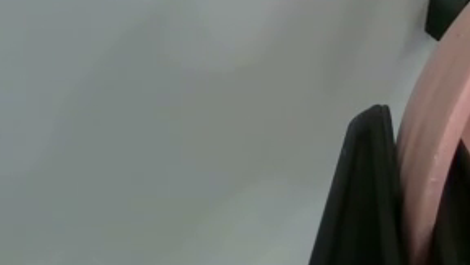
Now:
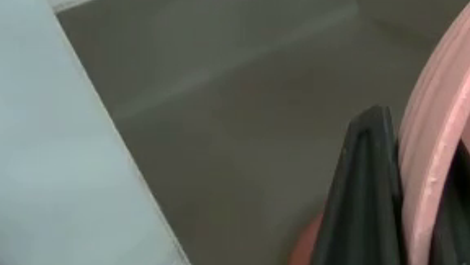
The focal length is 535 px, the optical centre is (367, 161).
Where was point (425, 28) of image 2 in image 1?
out of view
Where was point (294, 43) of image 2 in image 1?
out of view
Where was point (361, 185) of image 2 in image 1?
on the gripper
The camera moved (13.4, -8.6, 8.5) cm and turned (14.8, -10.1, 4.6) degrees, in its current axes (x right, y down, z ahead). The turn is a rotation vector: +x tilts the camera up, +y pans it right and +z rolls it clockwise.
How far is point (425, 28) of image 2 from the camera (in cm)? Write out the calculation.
Match in image 1: out of view, so can't triangulate
Depth by eye ~ 61.0 cm
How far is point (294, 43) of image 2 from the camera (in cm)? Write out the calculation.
Match in image 1: out of view, so can't triangulate
Depth by eye ~ 67.2 cm
